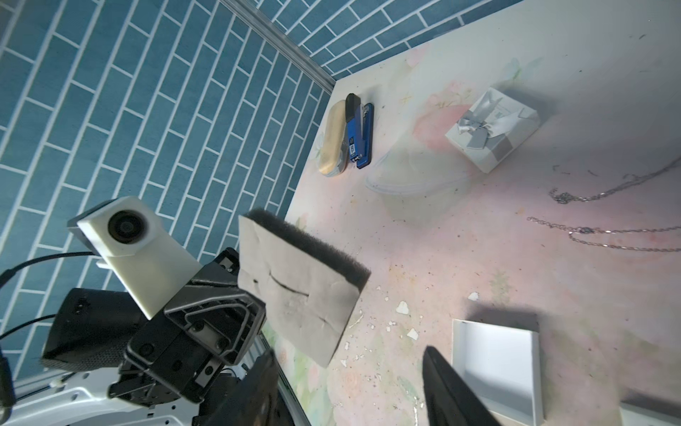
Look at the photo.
How far forward until the jaws are level with the bow box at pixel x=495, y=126? Report lengths in inches. Around 9.8 inches forward.
Would you say the bow box is left or right of the gripper? Going by the photo, right.
how much up/down does the arm need to go, in the gripper frame, to face the bow box straight on
Report lengths in inches. 2.1 inches up relative to the gripper axis.
